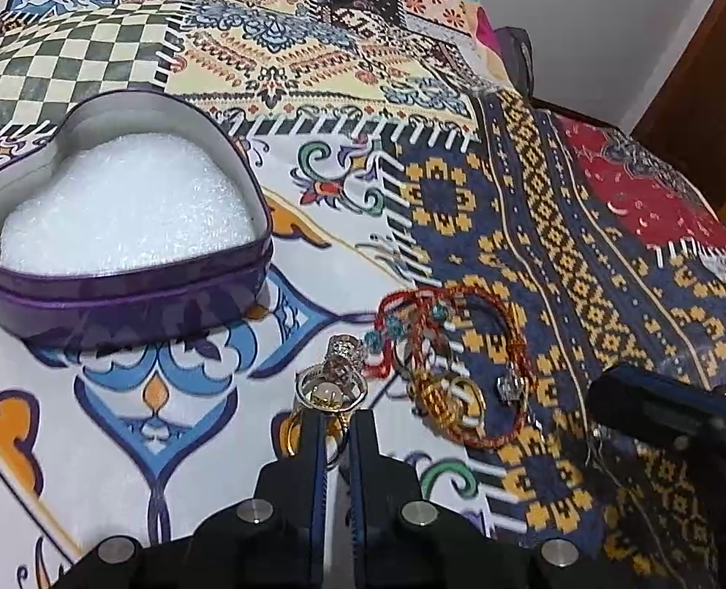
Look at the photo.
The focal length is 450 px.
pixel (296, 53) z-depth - 223 mm
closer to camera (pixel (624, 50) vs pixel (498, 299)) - pixel (498, 299)
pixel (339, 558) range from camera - 102 mm
